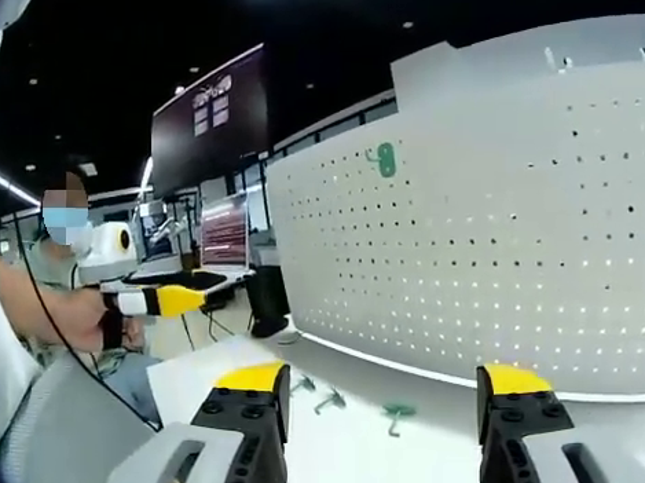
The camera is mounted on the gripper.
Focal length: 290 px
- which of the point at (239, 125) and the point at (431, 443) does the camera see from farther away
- The point at (239, 125).
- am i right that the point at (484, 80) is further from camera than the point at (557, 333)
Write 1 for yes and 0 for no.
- 1
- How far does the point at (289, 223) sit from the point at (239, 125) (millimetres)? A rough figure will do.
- ~375 mm.
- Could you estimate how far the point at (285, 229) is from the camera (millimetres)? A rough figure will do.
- ~578 mm.
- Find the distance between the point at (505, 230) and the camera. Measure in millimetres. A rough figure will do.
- ~260 mm.
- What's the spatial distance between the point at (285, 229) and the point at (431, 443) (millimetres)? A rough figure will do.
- ~452 mm.
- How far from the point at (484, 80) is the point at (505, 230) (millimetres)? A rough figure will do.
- ~2784 mm.
